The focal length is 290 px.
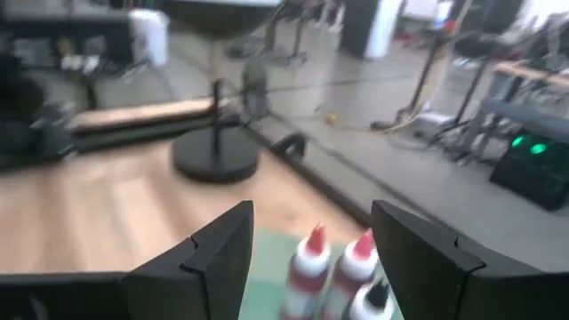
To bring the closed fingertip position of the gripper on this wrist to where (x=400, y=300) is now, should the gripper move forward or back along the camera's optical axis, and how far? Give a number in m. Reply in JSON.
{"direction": "back", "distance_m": 0.024}

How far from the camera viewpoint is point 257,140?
58.5 centimetres

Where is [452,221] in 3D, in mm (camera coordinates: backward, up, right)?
(-1822, -384, 1068)

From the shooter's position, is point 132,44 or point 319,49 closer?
point 132,44

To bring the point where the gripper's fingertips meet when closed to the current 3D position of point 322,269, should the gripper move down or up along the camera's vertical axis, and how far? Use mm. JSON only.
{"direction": "down", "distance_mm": 69}

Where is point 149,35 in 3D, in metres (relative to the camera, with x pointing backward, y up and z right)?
(-3.351, 1.478, -1.582)

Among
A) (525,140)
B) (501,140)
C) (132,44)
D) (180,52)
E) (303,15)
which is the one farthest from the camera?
(303,15)

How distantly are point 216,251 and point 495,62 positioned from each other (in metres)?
3.254

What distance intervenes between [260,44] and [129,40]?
2186 mm

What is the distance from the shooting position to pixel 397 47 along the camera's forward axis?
4736 millimetres

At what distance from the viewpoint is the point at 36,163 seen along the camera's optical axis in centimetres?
43.1

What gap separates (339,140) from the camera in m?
2.615

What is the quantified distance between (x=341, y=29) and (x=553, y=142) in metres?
3.813

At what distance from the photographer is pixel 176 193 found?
1.395ft

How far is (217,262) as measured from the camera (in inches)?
2.62

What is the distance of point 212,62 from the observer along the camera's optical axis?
426 millimetres

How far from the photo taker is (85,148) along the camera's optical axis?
1.555 ft

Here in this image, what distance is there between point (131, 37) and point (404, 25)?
13.013 feet

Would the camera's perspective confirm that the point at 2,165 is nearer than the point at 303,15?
Yes

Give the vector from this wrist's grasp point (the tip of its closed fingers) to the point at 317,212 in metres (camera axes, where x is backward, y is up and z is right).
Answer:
(-0.320, -0.058, 0.038)

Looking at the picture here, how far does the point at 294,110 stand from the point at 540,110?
212.8cm

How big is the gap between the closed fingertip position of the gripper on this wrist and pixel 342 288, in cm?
16.8

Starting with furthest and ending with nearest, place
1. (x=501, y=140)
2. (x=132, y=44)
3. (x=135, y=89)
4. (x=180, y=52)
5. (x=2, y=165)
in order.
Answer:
(x=180, y=52) → (x=132, y=44) → (x=135, y=89) → (x=501, y=140) → (x=2, y=165)

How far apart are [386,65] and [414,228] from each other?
5790 millimetres

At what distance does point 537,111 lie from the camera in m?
2.304

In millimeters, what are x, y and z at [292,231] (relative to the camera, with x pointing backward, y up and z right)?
(-390, -95, 11)

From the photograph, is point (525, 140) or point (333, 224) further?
point (525, 140)
